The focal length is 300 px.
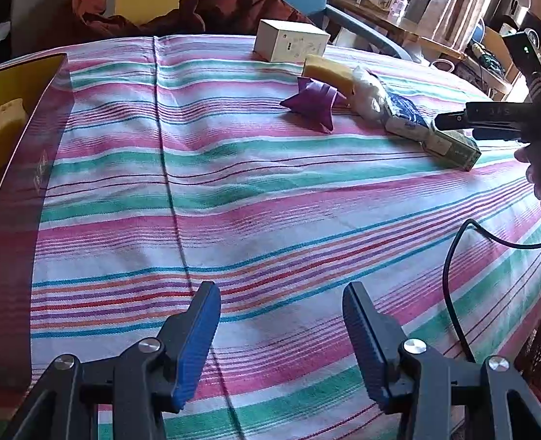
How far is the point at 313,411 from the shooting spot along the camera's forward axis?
0.402ft

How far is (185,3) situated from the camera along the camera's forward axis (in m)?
0.509

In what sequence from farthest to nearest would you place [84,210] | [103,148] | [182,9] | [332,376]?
[182,9] > [103,148] > [84,210] > [332,376]

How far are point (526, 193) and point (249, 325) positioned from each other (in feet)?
1.420

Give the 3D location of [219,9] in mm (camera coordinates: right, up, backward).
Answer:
(-115, 448, -521)

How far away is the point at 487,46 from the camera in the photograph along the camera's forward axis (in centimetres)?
151.1

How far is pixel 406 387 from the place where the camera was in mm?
63

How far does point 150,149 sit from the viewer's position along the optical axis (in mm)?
213

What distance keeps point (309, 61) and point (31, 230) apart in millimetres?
330

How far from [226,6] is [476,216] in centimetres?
61.3

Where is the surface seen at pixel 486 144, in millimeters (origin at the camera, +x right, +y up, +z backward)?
(359, 122, -391)

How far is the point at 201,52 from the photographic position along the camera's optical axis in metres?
0.353

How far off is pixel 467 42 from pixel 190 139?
196.5cm

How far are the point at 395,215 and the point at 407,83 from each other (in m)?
0.388

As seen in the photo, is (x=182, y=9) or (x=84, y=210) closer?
(x=84, y=210)

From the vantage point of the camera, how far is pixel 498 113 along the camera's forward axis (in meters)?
0.193

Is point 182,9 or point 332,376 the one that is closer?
point 332,376

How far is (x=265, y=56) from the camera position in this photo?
0.376m

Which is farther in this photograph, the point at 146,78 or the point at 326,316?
the point at 146,78

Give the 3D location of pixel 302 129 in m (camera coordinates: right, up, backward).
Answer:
(0.030, 0.085, -0.272)

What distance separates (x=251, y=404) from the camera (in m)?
0.120

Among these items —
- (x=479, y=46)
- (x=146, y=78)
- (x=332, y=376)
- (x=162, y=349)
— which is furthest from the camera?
(x=479, y=46)

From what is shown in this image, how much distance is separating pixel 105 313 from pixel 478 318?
23.9 cm
